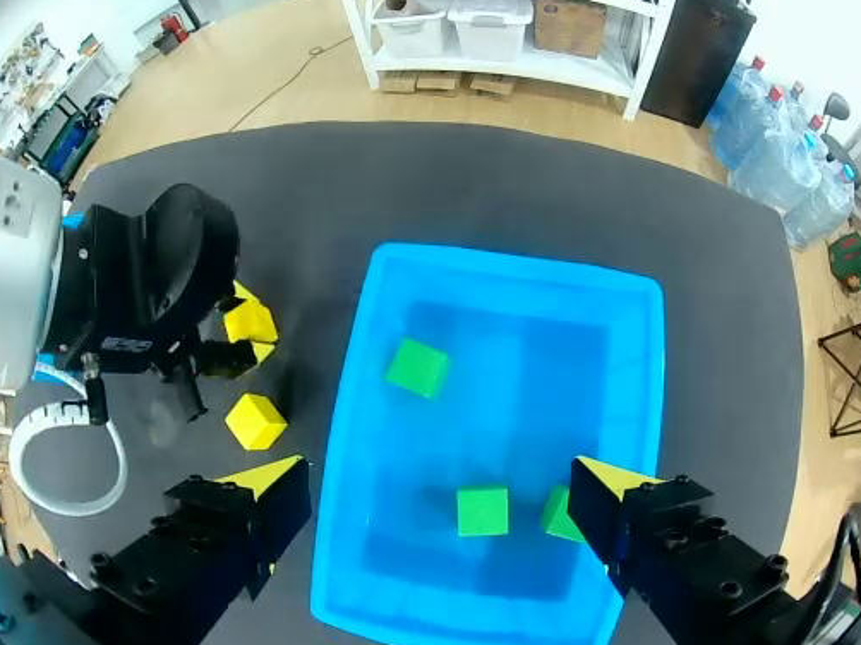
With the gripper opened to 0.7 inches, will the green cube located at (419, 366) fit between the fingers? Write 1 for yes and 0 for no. 0
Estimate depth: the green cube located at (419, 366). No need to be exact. About 9 inches
